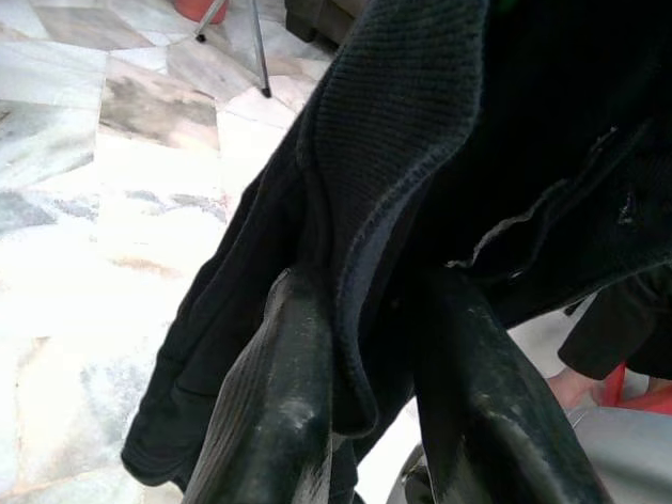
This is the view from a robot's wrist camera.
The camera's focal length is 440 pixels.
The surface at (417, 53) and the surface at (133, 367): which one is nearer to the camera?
the surface at (417, 53)
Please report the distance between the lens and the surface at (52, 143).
106.2 cm
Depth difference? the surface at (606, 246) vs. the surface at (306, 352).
2.2 cm
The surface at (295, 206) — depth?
10.4 cm
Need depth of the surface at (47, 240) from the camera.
90.1 cm
